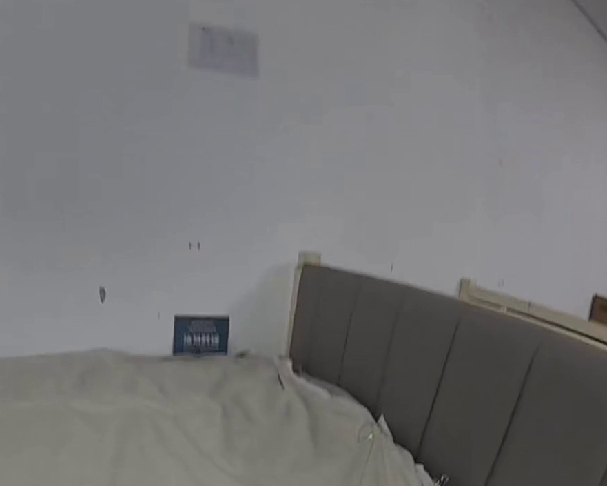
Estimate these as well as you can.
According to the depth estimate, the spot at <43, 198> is nine hundred sixty millimetres from the camera.
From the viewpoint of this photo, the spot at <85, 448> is four hundred ninety-five millimetres away.
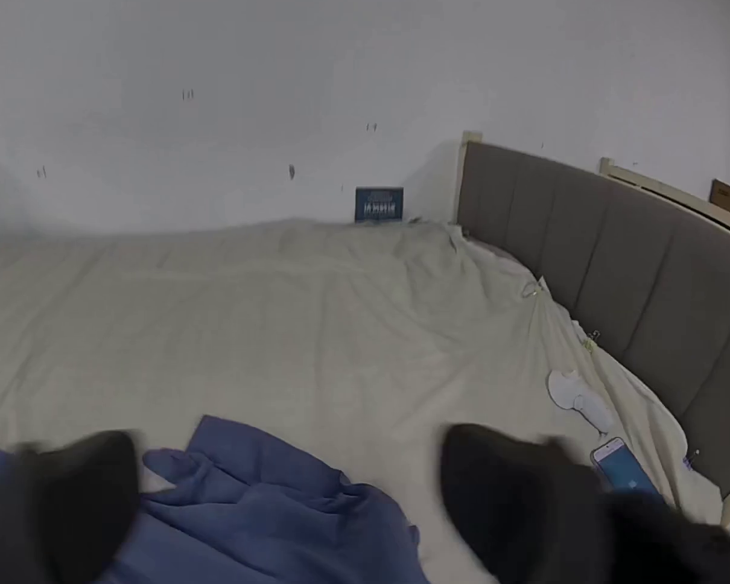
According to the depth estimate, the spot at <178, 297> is six hundred forty-seven millimetres from the camera.
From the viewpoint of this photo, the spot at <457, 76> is one thousand sixty millimetres away.
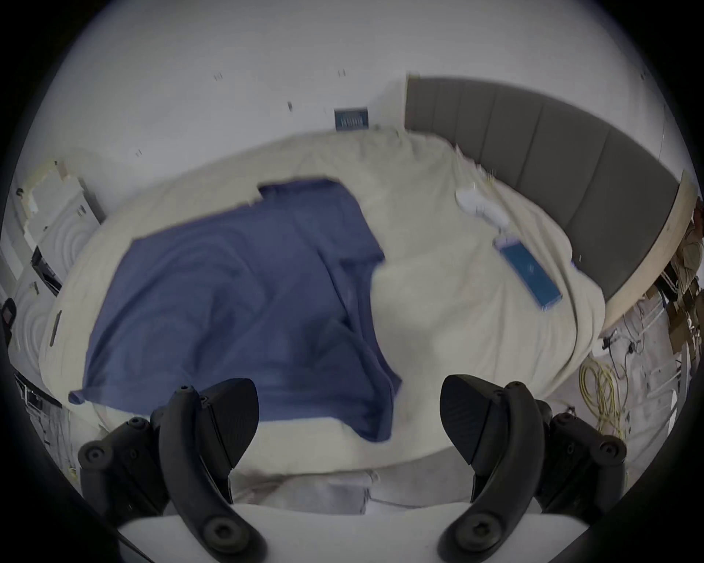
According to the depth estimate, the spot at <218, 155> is eight hundred sixty-three millimetres from the camera.
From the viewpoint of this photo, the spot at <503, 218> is three hundred seventeen millimetres away.
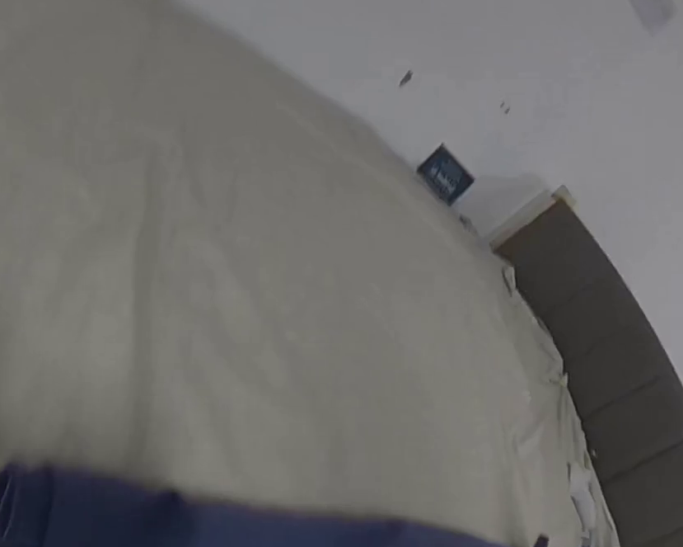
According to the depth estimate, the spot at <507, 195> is one thousand five hundred five millimetres from the camera.
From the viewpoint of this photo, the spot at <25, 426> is one hundred forty-seven millimetres away.
